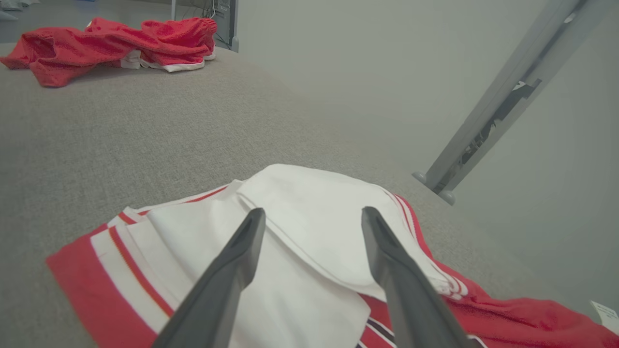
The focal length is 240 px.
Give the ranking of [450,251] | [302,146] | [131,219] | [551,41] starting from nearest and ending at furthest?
[131,219]
[450,251]
[302,146]
[551,41]

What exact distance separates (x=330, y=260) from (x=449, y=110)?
496 millimetres

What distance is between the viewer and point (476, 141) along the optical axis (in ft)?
1.555

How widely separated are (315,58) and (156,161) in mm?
659

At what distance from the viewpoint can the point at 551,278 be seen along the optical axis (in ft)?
1.423

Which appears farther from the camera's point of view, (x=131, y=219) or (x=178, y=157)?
(x=178, y=157)

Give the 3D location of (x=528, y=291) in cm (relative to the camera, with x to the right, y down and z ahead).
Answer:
(20.7, 9.3, 21.6)

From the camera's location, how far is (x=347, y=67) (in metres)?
0.638

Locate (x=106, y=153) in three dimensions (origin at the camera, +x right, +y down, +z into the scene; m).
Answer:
(-0.164, -0.032, 0.190)

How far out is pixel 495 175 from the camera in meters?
0.466

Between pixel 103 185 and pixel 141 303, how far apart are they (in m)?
0.105

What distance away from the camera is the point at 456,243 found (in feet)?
0.756

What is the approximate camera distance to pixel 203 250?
13.0 cm

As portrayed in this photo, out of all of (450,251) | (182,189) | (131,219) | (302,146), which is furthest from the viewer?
(302,146)

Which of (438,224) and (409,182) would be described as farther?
(409,182)

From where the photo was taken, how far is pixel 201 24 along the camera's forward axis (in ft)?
1.188

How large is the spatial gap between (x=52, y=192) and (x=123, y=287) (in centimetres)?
10.6

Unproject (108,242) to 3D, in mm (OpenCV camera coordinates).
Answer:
(-106, 26, 123)

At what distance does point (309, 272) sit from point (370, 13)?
2.084ft

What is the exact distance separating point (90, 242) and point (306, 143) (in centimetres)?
21.0

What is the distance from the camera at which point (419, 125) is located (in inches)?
21.29

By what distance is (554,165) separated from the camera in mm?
391

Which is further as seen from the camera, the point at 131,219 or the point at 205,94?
the point at 205,94
